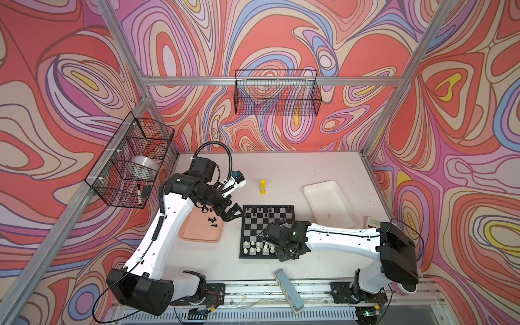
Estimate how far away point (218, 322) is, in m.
0.697
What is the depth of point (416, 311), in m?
0.727
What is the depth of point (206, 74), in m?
0.918
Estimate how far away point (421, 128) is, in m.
0.837
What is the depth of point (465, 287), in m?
0.659
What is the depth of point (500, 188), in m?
0.559
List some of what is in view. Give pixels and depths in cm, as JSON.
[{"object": "silver tape roll", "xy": [145, 161], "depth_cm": 74.8}]
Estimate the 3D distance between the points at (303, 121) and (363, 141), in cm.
42.4
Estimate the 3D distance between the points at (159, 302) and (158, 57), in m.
0.912
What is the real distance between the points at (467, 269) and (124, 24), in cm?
148.6
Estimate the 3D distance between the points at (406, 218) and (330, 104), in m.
0.665
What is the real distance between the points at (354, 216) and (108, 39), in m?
1.241
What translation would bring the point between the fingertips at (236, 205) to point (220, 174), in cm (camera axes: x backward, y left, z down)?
10.1, 3.7, -11.3
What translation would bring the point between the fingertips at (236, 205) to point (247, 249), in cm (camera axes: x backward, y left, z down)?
-10.5, -3.2, 20.1
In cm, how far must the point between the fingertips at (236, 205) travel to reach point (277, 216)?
29.4
